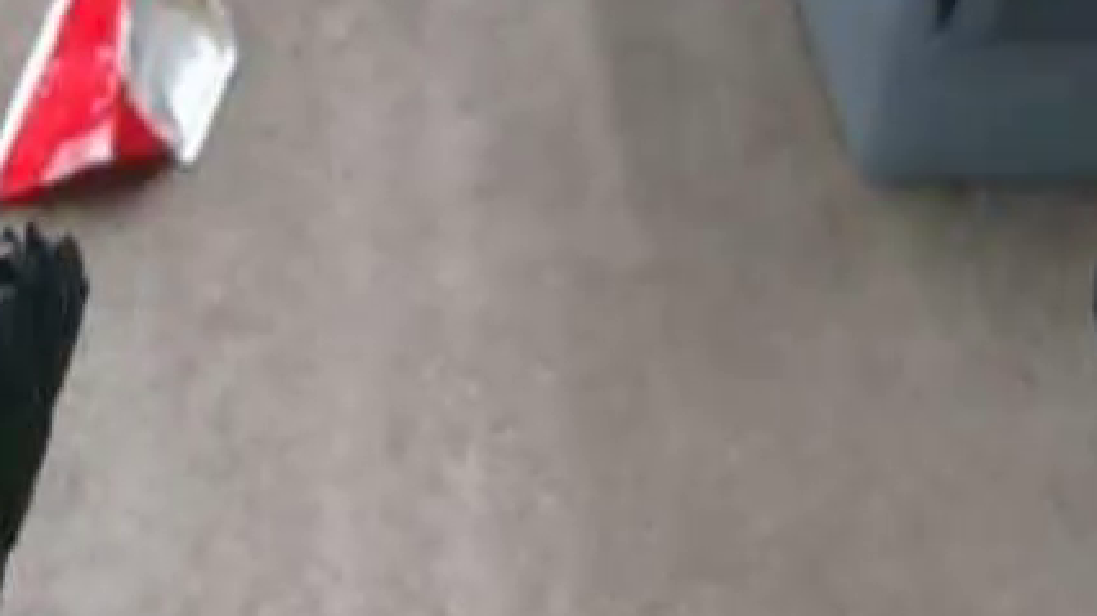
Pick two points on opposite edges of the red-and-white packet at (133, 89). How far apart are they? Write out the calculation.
Real size ≈ 9.9 cm
Edge pixels: (32, 47), (213, 122)
Size in the image = √((213 - 32)² + (122 - 47)²) = 196 px
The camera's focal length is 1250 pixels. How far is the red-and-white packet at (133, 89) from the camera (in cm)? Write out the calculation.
Distance = focal length × real size / size in the image = 1250 × 9.9 / 196 = 63.1 cm
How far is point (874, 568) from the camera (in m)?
0.514
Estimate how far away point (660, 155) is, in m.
0.648
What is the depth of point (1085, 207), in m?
0.635
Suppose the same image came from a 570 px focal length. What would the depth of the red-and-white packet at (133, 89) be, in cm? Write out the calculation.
Distance = focal length × real size / size in the image = 570 × 9.9 / 196 = 28.8 cm
